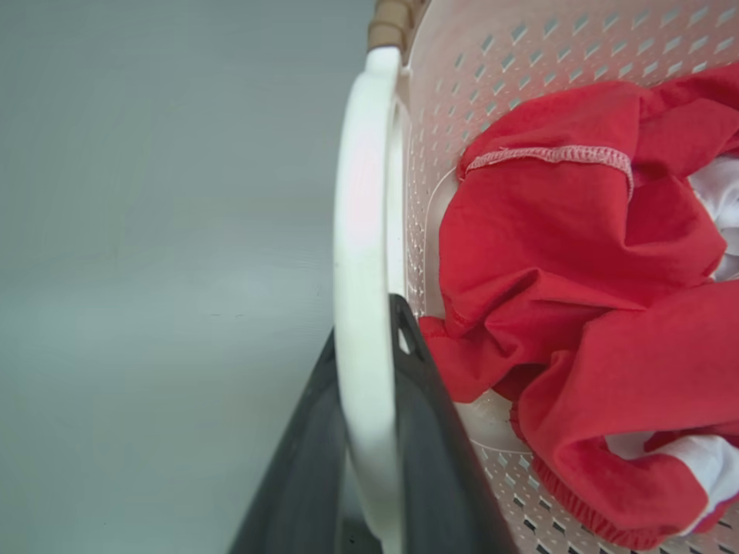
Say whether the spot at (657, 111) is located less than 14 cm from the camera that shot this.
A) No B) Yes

A)

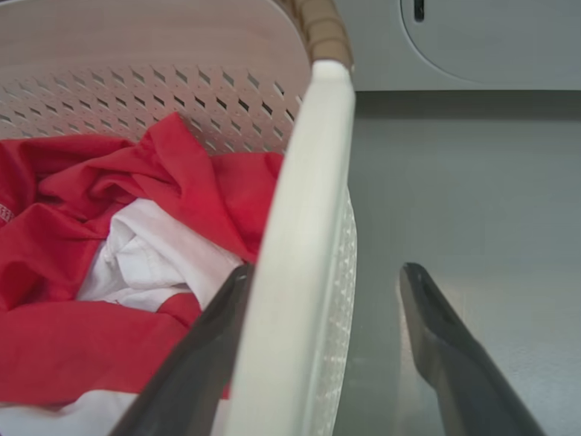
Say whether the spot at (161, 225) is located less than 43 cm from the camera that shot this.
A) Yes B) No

A)

